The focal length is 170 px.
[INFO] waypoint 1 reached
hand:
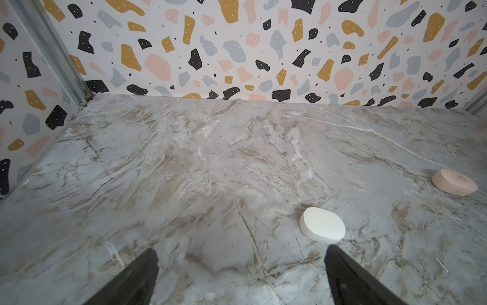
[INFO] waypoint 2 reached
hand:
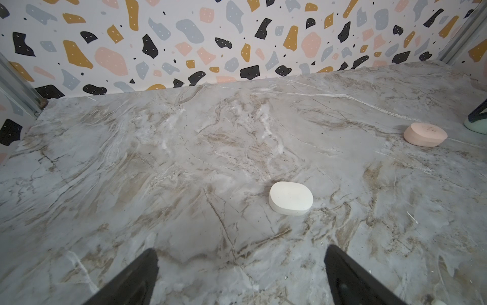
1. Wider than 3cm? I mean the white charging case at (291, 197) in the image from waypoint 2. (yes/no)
Yes
